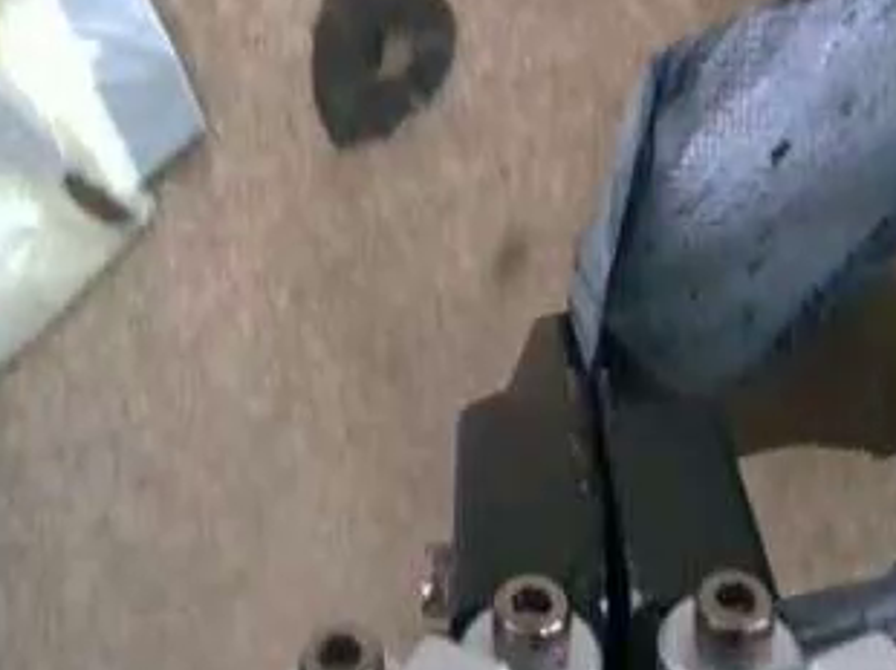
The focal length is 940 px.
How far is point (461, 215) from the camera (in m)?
0.371
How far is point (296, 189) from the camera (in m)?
0.379
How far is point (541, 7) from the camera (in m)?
0.392
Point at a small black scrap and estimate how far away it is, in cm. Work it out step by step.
Location: (382, 30)
Edges: (313, 60), (452, 60)
Apparent size = 452 − 313 = 139 px
Real size ≈ 5.8 cm
Distance from the camera = focal length × real size ÷ apparent size = 940 × 5.8 ÷ 139 = 39.2 cm
